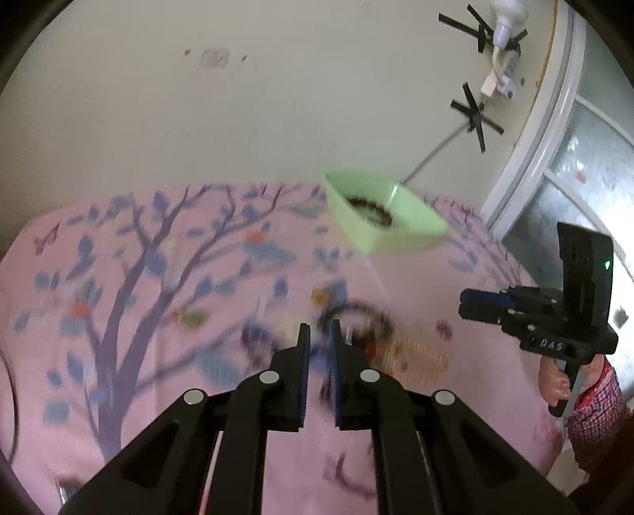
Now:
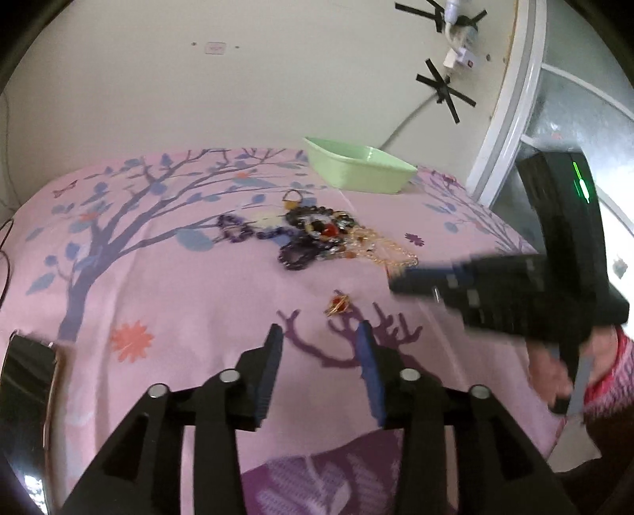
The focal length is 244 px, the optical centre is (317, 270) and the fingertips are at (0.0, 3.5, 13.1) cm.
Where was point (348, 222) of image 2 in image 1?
[385, 326]
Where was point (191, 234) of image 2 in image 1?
[214, 361]
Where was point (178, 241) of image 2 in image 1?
[199, 373]
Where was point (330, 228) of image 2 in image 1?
[370, 345]
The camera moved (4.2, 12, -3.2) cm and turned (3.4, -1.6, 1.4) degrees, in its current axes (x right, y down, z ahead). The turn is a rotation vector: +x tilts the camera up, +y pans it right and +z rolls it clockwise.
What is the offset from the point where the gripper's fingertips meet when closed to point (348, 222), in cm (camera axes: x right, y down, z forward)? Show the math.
In image 1: (385, 326)
Lens distortion: small
Corrected for the turn = (385, 326) rotated by (-3.4, 1.6, -1.4) degrees = (395, 340)
Disparity in y = 340 - 222 = 118 px
Pixels from centre = 340 - 270 = 70 px
Depth = (focal length * move down - pixels from centre * move ahead) / disparity = (244 * 12 - 70 * (-3.2)) / 118 = (2928 - (-224)) / 118 = 3152 / 118 = 26.7 cm
Right of the camera = (x - centre x) * depth / focal length = (348 - 317) * 26.7 / 244 = 3.4 cm
Down from the camera = (y - centre y) * depth / focal length = (222 - 270) * 26.7 / 244 = -5.3 cm
Offset = (right, down, depth) - fingertips = (3.4, -5.3, 26.7) - (0.0, 3.5, 13.1) = (3.4, -8.8, 13.6) cm
Would the fingertips close on that exact spot? no
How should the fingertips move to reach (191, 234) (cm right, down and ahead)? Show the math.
In image 1: (214, 361)
Lens distortion: too large to triangulate
Estimated depth: about 20.7 cm
Right of the camera: about -11.9 cm
Down from the camera: about -3.4 cm
Offset = (right, down, depth) - fingertips = (-11.9, -3.4, 20.7) - (0.0, 3.5, 13.1) = (-11.9, -6.9, 7.6) cm
Would the fingertips close on that exact spot? no
